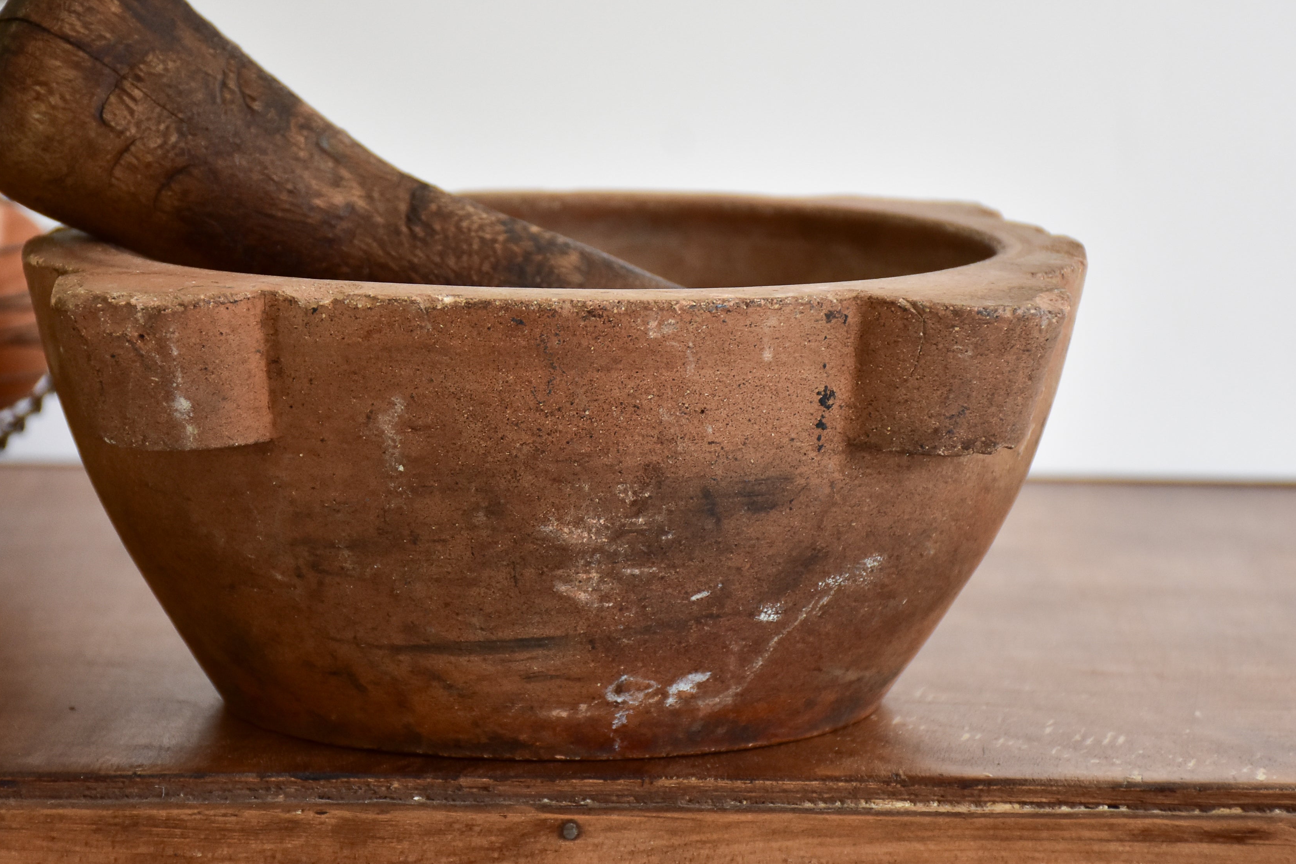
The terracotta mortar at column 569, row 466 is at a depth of 14.6 inches.
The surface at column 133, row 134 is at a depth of 16.2 inches.
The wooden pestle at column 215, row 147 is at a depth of 16.6 inches.
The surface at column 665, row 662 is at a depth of 15.4 inches.
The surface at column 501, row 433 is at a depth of 14.5 inches.
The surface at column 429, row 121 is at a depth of 26.4 inches.
